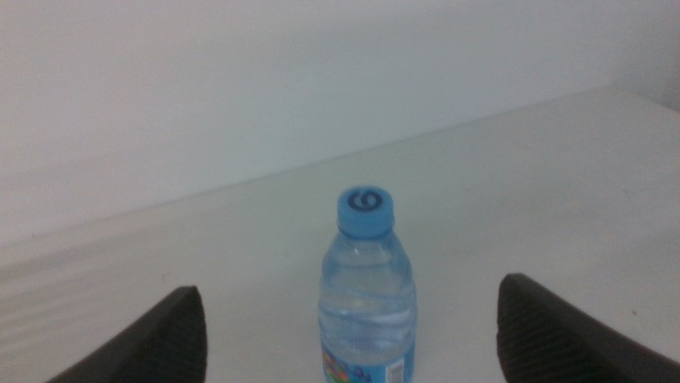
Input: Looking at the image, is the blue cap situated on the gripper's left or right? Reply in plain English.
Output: With the gripper as reference, the blue cap sits to the right.
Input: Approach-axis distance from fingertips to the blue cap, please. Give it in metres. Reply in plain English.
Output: Moving straight along its axis, the tool tip reaches the level of the blue cap after 0.163m.
